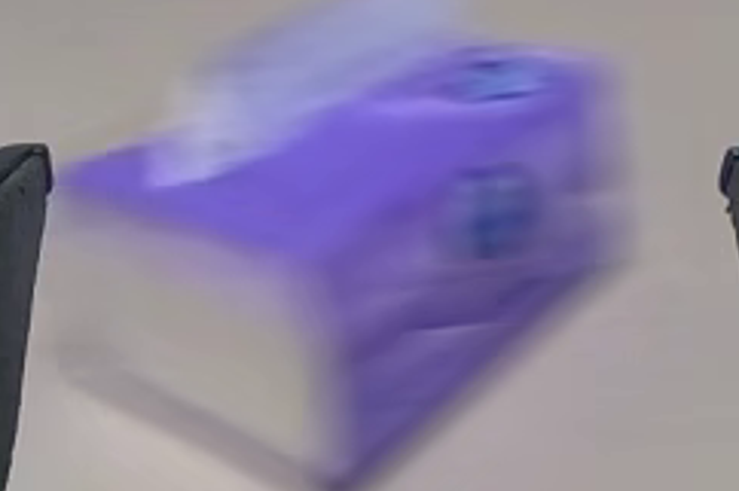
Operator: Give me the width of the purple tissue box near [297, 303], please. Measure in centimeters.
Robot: about 7.9 centimeters
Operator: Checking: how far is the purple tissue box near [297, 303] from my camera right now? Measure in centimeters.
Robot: about 25.1 centimeters
